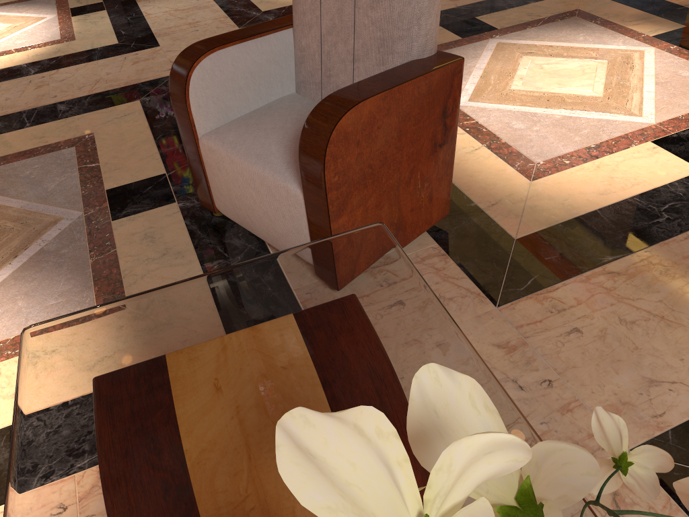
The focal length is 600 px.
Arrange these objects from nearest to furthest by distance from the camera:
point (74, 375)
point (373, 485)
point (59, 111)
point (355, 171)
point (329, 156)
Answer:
point (373, 485), point (74, 375), point (329, 156), point (355, 171), point (59, 111)

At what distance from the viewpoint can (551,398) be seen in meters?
1.45

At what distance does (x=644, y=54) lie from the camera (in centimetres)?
295

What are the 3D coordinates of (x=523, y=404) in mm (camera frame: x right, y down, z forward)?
(434, 410, 1443)

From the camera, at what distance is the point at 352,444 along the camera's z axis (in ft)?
0.88

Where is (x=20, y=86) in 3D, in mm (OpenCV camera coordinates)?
(-1809, -827, 3330)

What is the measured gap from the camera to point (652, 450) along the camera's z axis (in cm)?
51

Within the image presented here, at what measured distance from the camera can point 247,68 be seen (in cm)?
193

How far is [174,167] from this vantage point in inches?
97.5

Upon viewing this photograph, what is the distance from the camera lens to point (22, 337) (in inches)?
42.3

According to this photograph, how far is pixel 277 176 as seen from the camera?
1.69 metres

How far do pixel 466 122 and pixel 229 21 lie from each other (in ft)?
6.79

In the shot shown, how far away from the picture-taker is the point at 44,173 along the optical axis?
2.54 meters

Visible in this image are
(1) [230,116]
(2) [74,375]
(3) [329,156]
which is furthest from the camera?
(1) [230,116]

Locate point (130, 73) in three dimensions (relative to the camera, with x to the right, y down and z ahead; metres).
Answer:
(-1.20, -0.91, 3.35)

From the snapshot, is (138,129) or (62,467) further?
(138,129)

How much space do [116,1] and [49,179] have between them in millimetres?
2565

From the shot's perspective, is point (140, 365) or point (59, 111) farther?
point (59, 111)

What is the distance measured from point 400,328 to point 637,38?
280 centimetres

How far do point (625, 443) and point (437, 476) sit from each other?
314 millimetres

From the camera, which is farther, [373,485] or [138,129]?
[138,129]

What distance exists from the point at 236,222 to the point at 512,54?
1.86 meters

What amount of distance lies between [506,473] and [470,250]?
1629 mm
